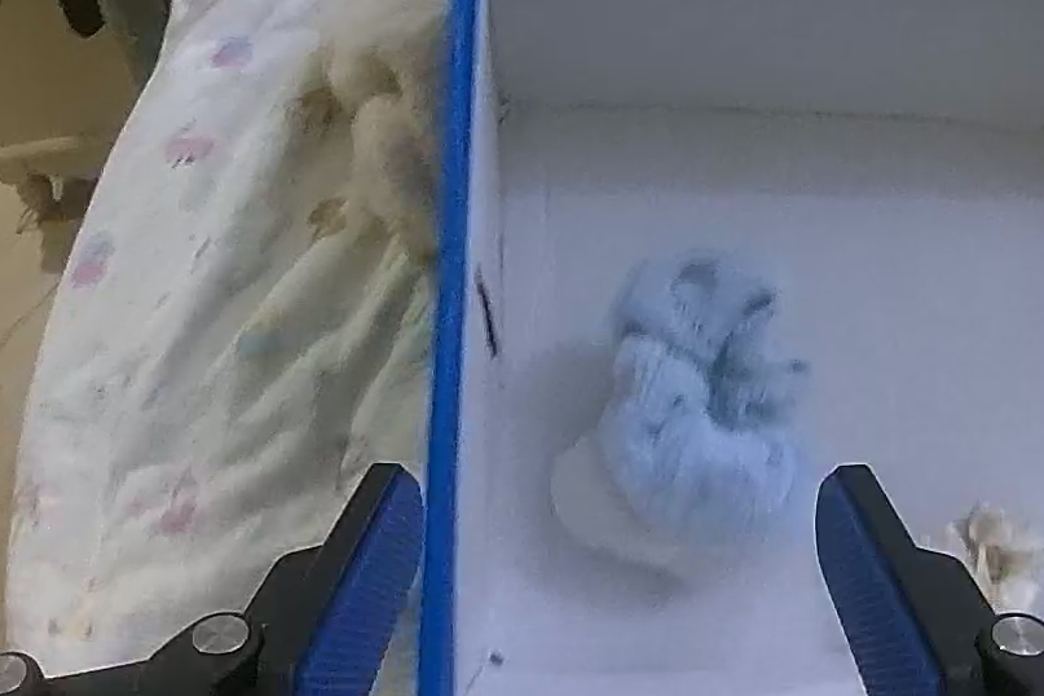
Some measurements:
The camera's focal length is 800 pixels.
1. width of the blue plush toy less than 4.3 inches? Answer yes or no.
Yes
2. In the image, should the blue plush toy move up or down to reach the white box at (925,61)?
Up
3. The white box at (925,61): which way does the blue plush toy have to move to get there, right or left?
Right
